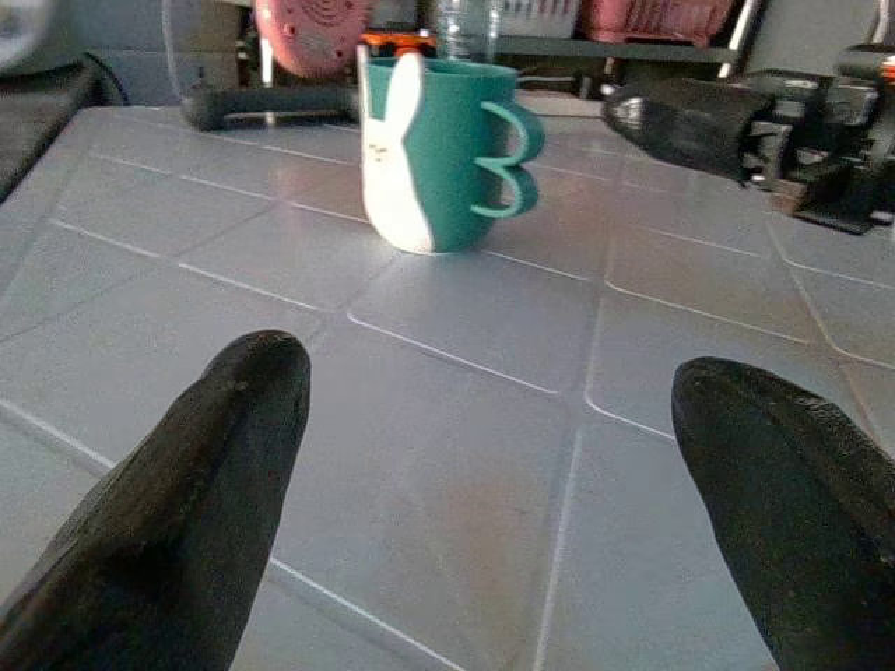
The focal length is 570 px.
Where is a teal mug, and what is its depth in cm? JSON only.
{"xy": [437, 118], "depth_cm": 27.4}
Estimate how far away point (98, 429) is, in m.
0.187
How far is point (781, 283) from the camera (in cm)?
33.7
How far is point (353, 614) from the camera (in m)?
0.142
